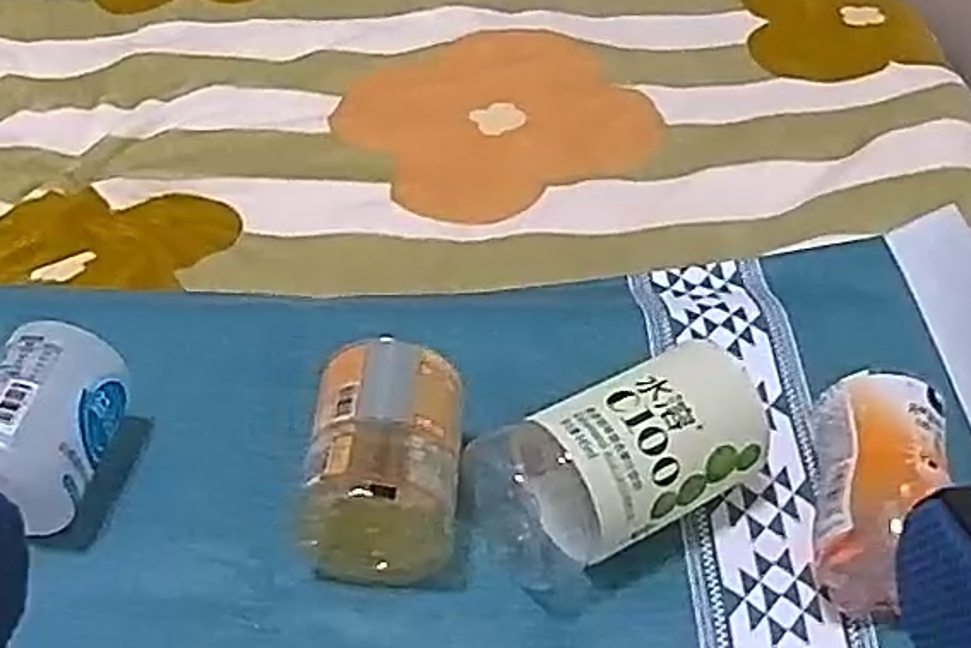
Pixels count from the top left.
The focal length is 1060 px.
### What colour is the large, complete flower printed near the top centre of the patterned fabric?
Orange with a cream centre

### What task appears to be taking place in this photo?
The gripper appears to be handling or picking up containers laid out on a cloth.

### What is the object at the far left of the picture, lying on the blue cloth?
It is a whitish, translucent container with a barcode and a round blue mark.

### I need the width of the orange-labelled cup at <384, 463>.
roughly 57 millimetres

